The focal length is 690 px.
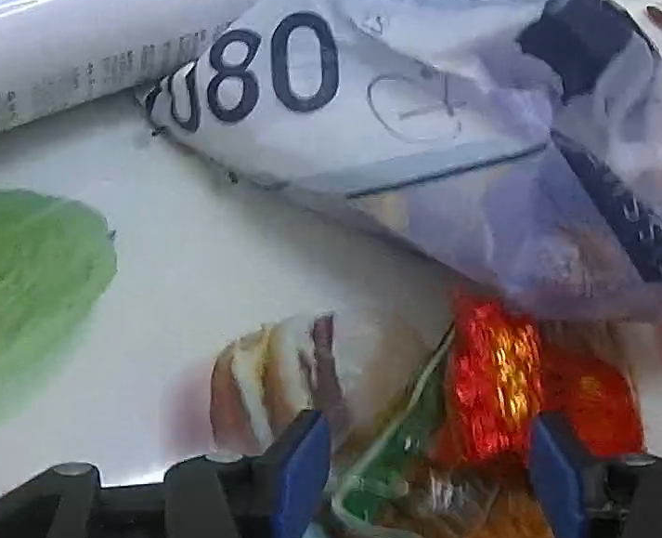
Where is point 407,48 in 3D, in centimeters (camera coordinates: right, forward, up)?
(2.2, 20.5, 6.7)

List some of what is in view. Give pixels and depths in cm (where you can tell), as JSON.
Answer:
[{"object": "plastic bag", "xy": [487, 145], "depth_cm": 19.3}, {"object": "white tube", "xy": [43, 45], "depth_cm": 21.1}, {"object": "clear green-edged snack bag", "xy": [433, 518]}, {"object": "red foil snack packet", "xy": [508, 387], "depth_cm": 19.4}]

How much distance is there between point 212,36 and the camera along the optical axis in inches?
9.78

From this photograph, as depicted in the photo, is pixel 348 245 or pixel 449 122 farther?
pixel 348 245

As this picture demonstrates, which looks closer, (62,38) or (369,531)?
(369,531)

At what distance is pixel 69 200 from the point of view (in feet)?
0.775

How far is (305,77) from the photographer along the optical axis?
0.708 feet

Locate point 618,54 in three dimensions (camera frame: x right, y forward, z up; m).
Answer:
(0.087, 0.193, 0.067)

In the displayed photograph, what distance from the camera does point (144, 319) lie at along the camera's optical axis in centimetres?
22.1

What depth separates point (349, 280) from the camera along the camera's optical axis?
0.247 m

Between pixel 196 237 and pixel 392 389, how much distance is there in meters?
0.085

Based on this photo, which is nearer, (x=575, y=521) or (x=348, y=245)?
(x=575, y=521)

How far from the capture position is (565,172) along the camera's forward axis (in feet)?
0.627

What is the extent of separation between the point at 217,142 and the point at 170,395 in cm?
8.6

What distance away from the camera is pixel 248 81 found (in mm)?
221

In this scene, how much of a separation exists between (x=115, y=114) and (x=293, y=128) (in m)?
0.087

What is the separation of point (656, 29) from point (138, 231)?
359mm

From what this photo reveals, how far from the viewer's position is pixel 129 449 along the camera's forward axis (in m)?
0.197
